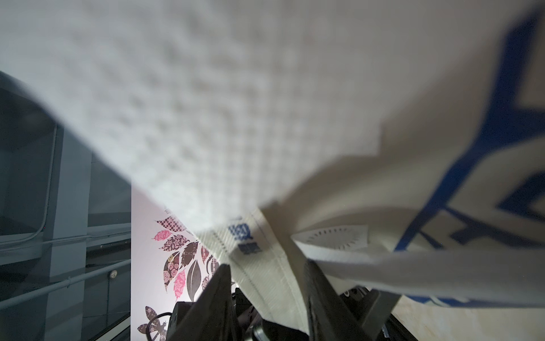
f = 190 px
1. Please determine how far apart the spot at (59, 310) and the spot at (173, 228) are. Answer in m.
1.834 m
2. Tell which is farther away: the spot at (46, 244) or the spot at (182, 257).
the spot at (46, 244)
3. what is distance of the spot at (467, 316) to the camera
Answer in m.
0.237 m
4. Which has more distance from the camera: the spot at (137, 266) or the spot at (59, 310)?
the spot at (59, 310)
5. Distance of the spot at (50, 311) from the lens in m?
1.602 m
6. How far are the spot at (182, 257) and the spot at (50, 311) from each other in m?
1.800 m
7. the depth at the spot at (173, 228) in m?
0.862 m
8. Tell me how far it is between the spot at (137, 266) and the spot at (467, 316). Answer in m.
1.053 m
